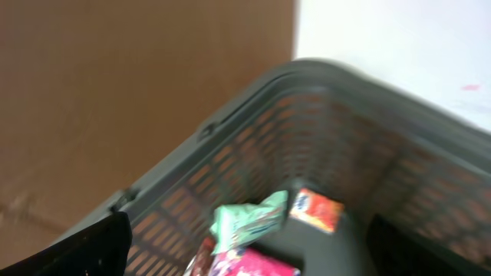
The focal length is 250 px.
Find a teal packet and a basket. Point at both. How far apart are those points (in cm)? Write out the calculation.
Teal packet: pixel (244, 221), depth ≈ 36.1 cm
Basket: pixel (317, 129), depth ≈ 35.1 cm
Gap in the image plane ≈ 17.0 cm
Depth gap = 36.1 - 35.1 = 1.0 cm
Straight-line distance = √(gap in the image plane² + depth gap²) = √(17.0² + 1.0²) = 17.0 cm
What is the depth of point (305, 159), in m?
0.419
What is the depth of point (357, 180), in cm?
36.4
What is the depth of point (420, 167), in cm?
27.2
